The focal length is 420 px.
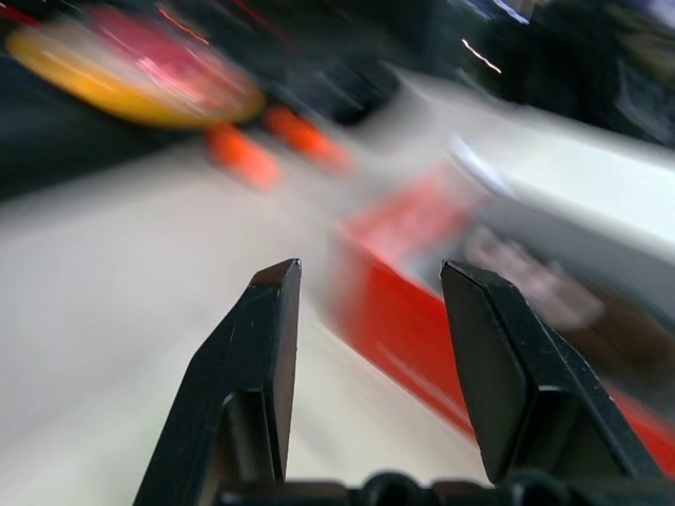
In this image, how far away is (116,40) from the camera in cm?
34.8

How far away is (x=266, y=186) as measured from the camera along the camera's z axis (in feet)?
1.342

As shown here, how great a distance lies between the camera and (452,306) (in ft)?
0.315

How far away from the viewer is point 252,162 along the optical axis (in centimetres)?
39.7

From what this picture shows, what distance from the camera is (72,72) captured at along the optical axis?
1.037 ft

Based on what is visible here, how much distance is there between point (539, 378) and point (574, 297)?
0.761ft

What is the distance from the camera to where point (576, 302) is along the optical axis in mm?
259

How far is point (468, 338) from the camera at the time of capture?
0.276 feet

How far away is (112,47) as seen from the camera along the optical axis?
0.342 m

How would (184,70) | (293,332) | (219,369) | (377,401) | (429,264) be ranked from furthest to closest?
(184,70), (429,264), (377,401), (293,332), (219,369)

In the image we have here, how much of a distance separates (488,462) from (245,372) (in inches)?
1.86

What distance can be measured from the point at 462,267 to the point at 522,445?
0.039 meters

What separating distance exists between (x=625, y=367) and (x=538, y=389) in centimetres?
22.1

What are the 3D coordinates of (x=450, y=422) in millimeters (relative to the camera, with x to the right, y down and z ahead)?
(62, 92, 227)

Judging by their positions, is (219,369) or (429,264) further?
(429,264)

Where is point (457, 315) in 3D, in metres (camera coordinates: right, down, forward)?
(0.026, 0.014, 0.092)

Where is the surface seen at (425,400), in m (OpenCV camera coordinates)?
(0.049, 0.082, 0.235)

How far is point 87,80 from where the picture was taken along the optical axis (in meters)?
0.318

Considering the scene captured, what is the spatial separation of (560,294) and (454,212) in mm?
90

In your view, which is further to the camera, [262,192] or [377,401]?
[262,192]

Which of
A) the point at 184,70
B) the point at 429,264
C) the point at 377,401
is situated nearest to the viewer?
the point at 377,401

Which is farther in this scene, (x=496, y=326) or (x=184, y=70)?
(x=184, y=70)
